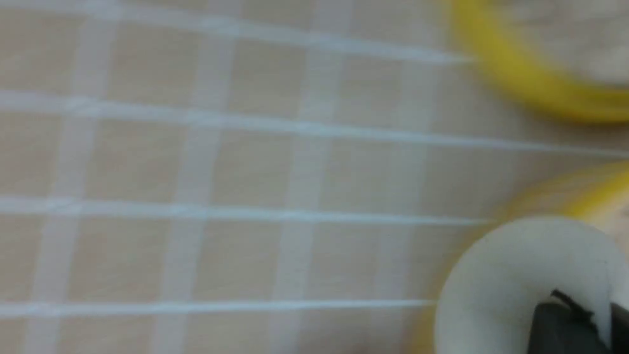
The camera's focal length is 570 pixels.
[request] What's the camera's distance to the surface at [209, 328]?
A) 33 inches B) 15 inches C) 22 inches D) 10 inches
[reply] D
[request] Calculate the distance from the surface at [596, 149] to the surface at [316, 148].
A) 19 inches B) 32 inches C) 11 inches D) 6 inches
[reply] D
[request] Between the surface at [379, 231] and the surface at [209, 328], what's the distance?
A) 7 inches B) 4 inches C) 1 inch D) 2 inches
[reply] B
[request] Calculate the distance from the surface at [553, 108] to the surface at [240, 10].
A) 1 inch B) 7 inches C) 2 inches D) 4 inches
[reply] B
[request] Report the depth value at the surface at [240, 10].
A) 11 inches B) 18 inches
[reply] A
